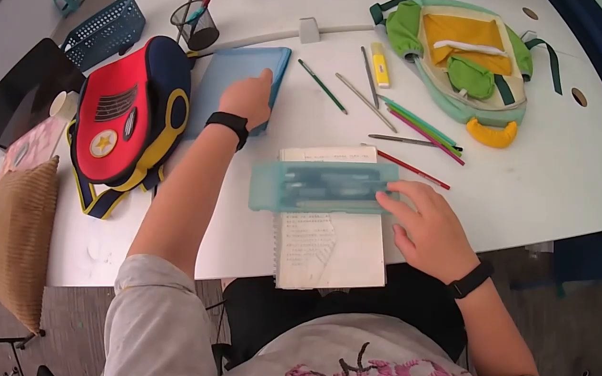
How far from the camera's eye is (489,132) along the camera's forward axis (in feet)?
1.46

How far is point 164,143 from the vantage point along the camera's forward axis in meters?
0.50

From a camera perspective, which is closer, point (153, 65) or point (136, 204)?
point (153, 65)

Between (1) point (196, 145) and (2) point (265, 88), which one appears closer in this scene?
(1) point (196, 145)

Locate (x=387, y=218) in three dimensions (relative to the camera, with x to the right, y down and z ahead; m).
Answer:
(0.124, 0.042, 0.405)

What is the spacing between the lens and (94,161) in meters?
0.46

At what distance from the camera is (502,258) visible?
3.556 feet

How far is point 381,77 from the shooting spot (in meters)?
0.52

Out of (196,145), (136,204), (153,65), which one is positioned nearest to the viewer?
(196,145)

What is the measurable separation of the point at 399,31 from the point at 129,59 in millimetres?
591

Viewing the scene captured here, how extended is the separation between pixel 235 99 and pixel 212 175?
0.15 m

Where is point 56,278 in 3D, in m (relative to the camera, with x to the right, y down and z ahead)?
(-0.612, 0.193, 0.509)

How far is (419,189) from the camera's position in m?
0.35

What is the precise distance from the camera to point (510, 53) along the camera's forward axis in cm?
47.3

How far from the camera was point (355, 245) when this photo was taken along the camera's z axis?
393 mm

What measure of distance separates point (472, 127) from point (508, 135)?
76 mm

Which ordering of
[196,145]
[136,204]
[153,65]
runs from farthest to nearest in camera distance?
[136,204] > [153,65] > [196,145]

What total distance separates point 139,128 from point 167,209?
211 mm

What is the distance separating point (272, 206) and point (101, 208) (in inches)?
15.23

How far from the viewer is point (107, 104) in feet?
1.67

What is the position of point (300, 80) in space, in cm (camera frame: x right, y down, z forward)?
(-0.3, -21.4, 55.2)

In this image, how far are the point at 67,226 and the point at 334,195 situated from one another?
631mm
